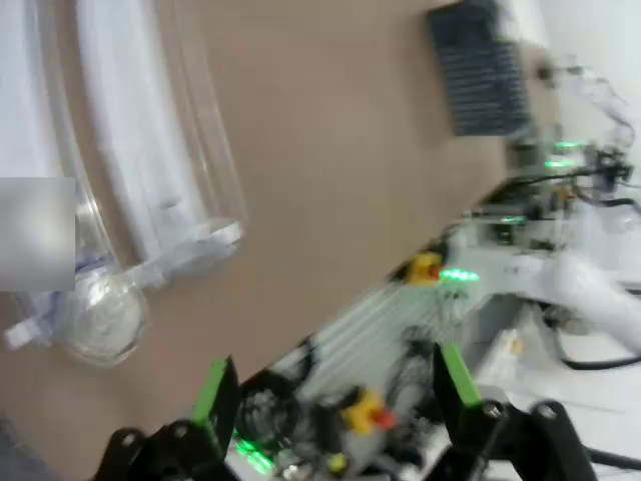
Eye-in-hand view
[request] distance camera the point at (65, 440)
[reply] Looks like 24.9 cm.
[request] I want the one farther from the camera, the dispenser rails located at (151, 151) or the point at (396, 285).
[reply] The point at (396, 285) is the more distant one.
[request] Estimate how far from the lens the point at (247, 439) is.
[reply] Around 51.5 cm.
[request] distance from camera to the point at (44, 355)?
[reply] Around 24.0 cm.
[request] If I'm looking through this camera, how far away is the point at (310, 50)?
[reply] That's 42.1 cm.
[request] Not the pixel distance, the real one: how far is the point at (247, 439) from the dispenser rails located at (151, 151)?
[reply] That's roughly 45.1 cm.
